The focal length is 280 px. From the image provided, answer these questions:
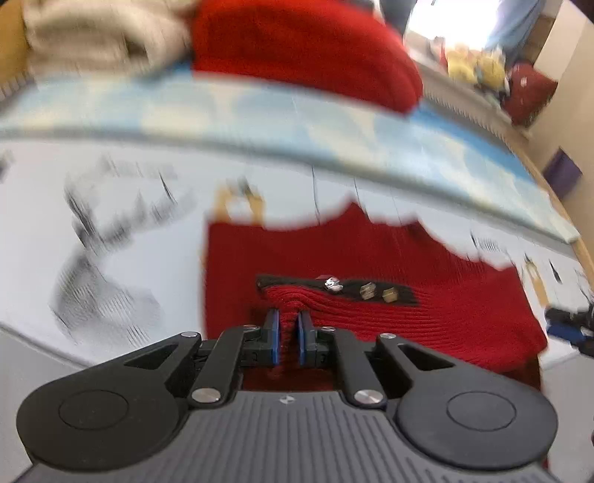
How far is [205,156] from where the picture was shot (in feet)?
1.19

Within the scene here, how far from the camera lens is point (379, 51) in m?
0.46

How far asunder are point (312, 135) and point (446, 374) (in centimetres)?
45.2

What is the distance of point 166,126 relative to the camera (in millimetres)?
376

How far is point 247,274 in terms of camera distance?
260 millimetres

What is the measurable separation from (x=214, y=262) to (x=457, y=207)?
45.9cm

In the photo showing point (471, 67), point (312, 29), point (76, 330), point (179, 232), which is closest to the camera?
point (76, 330)

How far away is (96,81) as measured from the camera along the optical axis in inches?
17.39

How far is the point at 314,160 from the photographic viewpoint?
41.7 centimetres

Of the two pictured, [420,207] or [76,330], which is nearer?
[76,330]

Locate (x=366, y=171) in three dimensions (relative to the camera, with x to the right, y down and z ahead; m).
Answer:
(0.128, -0.128, 0.436)

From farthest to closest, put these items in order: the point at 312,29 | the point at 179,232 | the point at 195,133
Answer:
the point at 312,29, the point at 195,133, the point at 179,232

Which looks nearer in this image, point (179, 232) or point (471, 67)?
point (179, 232)

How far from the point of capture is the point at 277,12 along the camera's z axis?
397 millimetres

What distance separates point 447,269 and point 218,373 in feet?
1.12

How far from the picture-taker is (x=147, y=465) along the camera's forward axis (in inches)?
1.36

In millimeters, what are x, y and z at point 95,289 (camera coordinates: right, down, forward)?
(-187, 40, 216)

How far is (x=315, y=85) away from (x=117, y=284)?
1.879 ft

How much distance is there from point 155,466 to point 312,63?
657 millimetres

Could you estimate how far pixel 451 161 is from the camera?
0.57 meters

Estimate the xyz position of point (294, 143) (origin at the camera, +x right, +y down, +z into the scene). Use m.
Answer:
(0.009, -0.169, 0.421)

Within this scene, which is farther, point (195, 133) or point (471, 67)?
point (471, 67)

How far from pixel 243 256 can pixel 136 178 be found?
0.601ft
